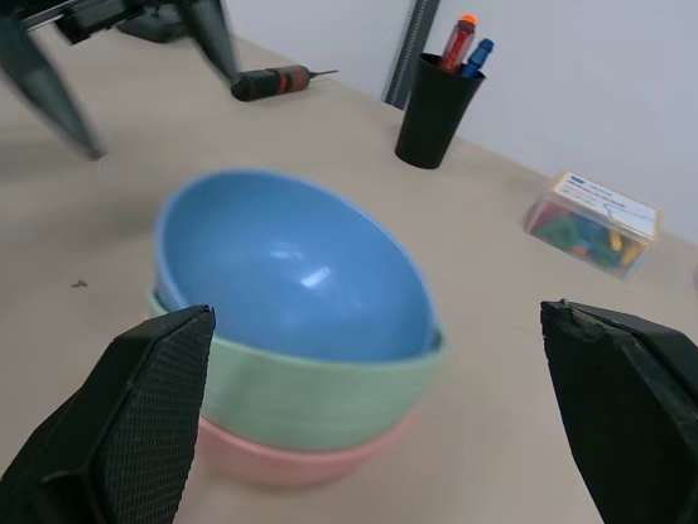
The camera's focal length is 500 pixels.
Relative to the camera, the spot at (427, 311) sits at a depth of 25.3 centimetres.
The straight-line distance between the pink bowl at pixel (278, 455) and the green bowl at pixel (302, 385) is 3.9 centimetres.
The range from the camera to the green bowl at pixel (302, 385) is 17.6 centimetres.
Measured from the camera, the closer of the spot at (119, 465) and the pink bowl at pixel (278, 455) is the spot at (119, 465).
